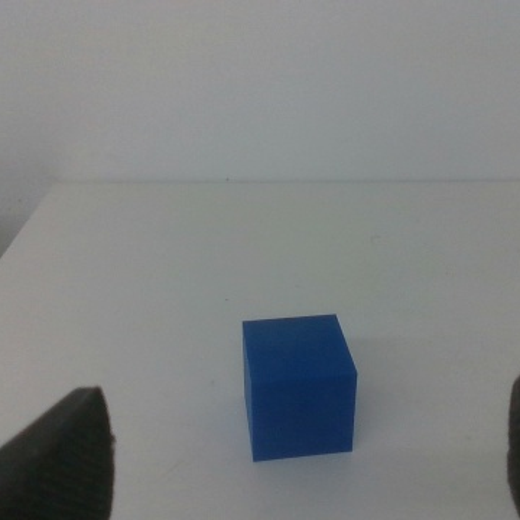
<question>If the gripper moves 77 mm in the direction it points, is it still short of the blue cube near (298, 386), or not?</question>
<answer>Yes</answer>
